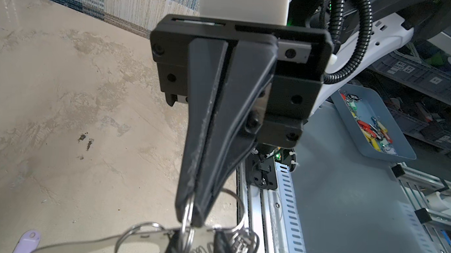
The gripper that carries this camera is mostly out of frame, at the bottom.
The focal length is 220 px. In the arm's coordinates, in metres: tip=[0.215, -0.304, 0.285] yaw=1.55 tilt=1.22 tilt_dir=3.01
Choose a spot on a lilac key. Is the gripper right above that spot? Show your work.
Lilac key: pixel (27, 246)
Spot straight below the gripper: (200, 240)
Error right in the picture ≈ -0.145 m
Error up in the picture ≈ 0.045 m (measured in the arm's xy plane; from this camera angle, the point appears below the landing spot)
Picture right, in the arm's axes = (cos(yaw), sin(yaw)) = (cos(1.55), sin(1.55)) = (0.021, 1.000)
Picture up, in the arm's axes = (-sin(yaw), cos(yaw)) = (-1.000, 0.021)
Move = error right × picture right + error up × picture up = -0.145 × (0.021, 1.000) + 0.045 × (-1.000, 0.021) = (-0.048, -0.144) m
Target = tip + move = (0.215, -0.304) + (-0.048, -0.144) = (0.167, -0.448) m
Length of the move = √((-0.048)² + (-0.144)²) = 0.152 m
Lined up (within 0.02 m)? 0.152 ≥ 0.02, so no
